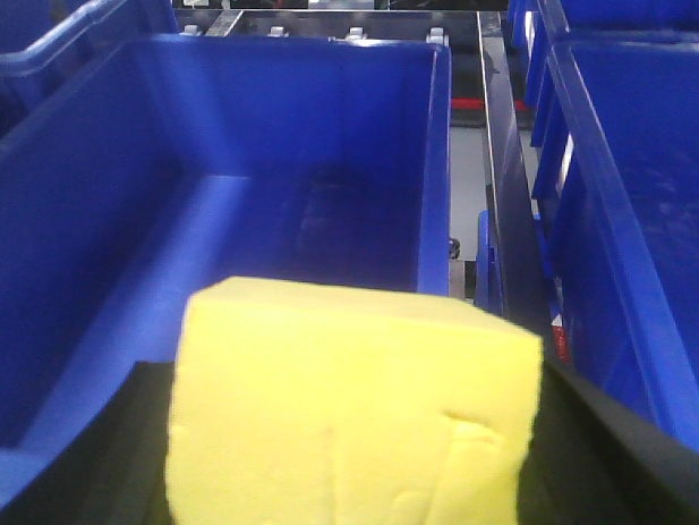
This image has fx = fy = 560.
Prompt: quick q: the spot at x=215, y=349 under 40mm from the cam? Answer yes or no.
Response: No

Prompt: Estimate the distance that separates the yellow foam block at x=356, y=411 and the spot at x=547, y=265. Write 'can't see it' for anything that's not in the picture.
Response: Straight line: 479mm.

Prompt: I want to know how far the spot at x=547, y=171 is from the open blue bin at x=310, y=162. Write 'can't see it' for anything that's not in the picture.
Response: Approximately 262mm.

